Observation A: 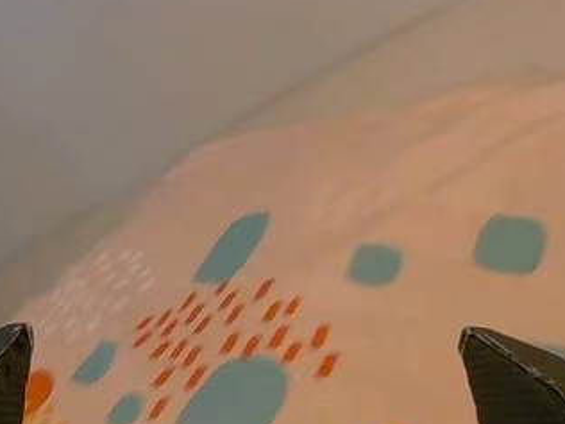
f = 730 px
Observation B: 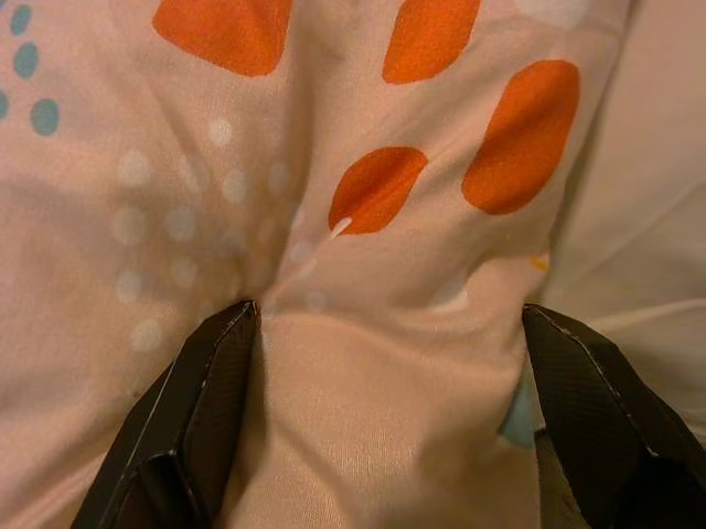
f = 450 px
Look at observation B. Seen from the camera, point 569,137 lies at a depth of 10.4 centimetres.
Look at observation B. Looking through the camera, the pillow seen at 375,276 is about 9.9 centimetres away.
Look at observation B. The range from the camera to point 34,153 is 8.2 centimetres.
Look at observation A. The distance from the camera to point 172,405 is 22.1 centimetres.
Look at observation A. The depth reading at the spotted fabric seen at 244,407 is 20.4 centimetres.
